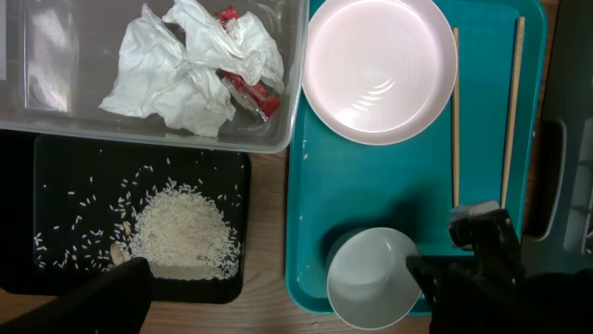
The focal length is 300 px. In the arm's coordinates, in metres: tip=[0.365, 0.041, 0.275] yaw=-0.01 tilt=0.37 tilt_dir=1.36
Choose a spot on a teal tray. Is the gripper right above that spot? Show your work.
Teal tray: at (361, 186)
Going straight down, the gripper lands at: (279, 174)
Gap right in the image ≈ 0.105 m
Gap up in the image ≈ -0.014 m
Image right, in the arm's axes = (cos(yaw), sin(yaw)) = (cos(-0.01), sin(-0.01)) = (1.000, -0.010)
Image up, in the arm's axes = (-sin(yaw), cos(yaw)) = (0.010, 1.000)
Move = gap right · image right + gap up · image up = 0.105 · (1.000, -0.010) + (-0.014) · (0.010, 1.000) = (0.105, -0.015) m
New position = tip + move = (0.365, 0.041) + (0.105, -0.015) = (0.470, 0.026) m
Length of the move = √(0.105² + (-0.015)²) = 0.106 m
Lined up (within 0.02 m)? 0.106 ≥ 0.02, so no
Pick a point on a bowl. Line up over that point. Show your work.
Bowl: at (373, 289)
Going straight down, the gripper lands at: (279, 174)
Gap right in the image ≈ 0.123 m
Gap up in the image ≈ -0.148 m
Image right, in the arm's axes = (cos(yaw), sin(yaw)) = (cos(-0.01), sin(-0.01)) = (1.000, -0.010)
Image up, in the arm's axes = (-sin(yaw), cos(yaw)) = (0.010, 1.000)
Move = gap right · image right + gap up · image up = 0.123 · (1.000, -0.010) + (-0.148) · (0.010, 1.000) = (0.122, -0.149) m
New position = tip + move = (0.365, 0.041) + (0.122, -0.149) = (0.487, -0.108) m
Length of the move = √(0.122² + (-0.149)²) = 0.193 m
Lined up to begin with (within 0.02 m)? 0.193 ≥ 0.02, so no
